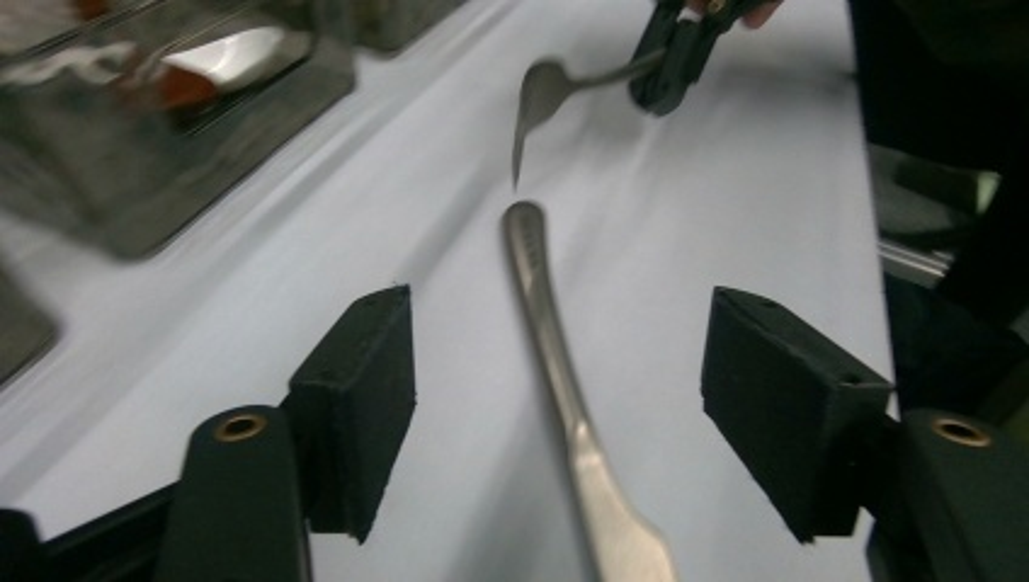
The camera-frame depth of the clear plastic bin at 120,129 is 16.3cm.
